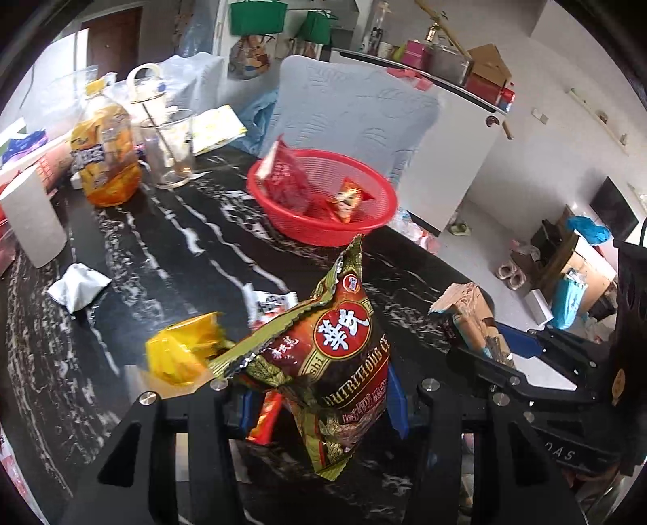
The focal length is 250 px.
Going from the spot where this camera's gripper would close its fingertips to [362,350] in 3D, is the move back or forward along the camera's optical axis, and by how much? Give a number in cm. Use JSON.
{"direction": "back", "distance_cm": 4.5}

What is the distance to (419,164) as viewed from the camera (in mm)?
1386

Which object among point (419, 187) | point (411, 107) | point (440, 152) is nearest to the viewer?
point (411, 107)

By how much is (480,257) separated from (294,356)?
6.443ft

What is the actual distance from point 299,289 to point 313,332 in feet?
0.532

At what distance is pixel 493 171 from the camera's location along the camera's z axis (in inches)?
74.46

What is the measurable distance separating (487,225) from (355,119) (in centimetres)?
211.5

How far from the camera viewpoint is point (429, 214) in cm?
157.1

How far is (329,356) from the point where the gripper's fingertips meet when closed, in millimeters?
51

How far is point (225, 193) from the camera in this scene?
0.323 meters

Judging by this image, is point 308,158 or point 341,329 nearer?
point 341,329

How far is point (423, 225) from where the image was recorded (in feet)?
5.395

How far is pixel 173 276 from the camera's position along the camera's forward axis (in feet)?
0.732

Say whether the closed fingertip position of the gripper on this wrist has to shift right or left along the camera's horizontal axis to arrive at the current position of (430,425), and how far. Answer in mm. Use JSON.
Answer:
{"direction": "right", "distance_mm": 34}

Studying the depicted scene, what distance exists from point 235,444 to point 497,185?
108.86 inches

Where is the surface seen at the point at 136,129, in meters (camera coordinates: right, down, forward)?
(-0.263, -0.204, 0.233)

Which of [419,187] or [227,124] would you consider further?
[419,187]

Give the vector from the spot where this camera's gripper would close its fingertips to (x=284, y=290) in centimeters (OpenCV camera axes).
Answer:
(-3.7, -1.8, 11.0)

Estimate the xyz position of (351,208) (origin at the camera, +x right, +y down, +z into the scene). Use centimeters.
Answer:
(3.6, -8.3, 30.9)

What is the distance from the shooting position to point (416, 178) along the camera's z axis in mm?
1460

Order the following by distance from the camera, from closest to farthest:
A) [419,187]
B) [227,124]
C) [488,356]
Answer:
[488,356] < [227,124] < [419,187]

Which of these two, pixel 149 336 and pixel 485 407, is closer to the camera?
pixel 485 407

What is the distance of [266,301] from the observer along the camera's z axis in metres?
0.194

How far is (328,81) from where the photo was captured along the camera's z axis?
50.2cm

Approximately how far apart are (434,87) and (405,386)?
61.14 inches

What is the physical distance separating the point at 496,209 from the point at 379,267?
261.9cm

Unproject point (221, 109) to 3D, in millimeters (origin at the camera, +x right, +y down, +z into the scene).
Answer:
(-201, -328, 387)
